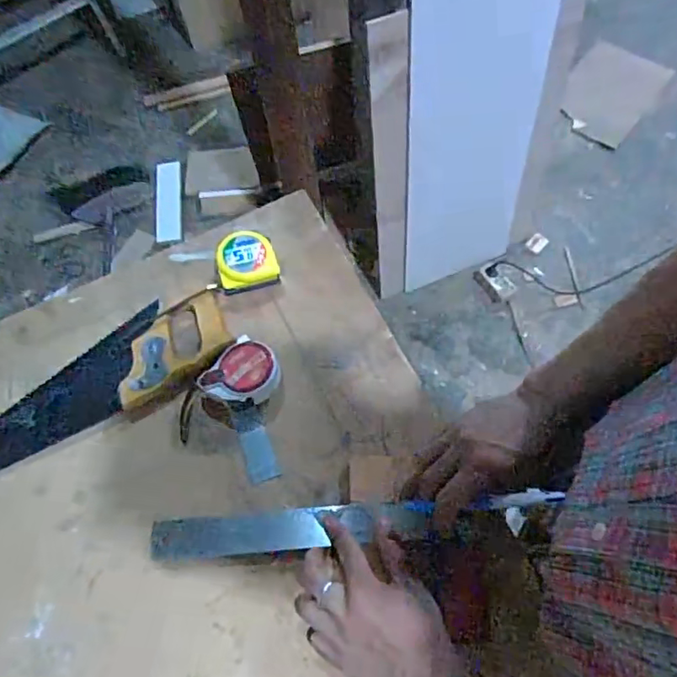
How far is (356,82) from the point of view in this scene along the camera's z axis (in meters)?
1.326

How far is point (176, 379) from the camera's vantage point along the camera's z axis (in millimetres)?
594

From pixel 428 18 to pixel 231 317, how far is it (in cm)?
75.2

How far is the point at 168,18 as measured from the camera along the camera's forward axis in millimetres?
2003

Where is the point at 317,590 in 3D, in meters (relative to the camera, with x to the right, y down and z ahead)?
(-0.017, 0.214, 0.471)

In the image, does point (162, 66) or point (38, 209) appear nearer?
point (38, 209)

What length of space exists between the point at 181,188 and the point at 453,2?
1.016m

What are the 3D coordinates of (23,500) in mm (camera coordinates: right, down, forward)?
(-320, 165, 565)

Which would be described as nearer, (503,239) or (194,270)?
(194,270)

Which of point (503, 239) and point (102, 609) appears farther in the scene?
point (503, 239)

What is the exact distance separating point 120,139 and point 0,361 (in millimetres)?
1476

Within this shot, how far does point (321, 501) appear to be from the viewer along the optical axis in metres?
0.538

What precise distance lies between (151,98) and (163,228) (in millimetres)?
561

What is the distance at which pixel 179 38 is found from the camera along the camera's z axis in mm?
2053

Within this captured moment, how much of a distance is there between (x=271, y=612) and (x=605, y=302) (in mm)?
1322

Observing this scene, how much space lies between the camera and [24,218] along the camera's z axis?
1710mm

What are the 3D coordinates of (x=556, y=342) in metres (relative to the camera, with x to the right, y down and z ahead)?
(0.576, 0.010, 1.472)

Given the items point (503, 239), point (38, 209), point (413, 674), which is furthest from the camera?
point (38, 209)

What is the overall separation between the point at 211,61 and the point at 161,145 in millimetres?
469

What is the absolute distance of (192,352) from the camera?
0.604 m

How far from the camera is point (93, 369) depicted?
610 millimetres

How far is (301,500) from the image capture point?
543mm

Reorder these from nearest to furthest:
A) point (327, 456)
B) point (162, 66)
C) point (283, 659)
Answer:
1. point (283, 659)
2. point (327, 456)
3. point (162, 66)
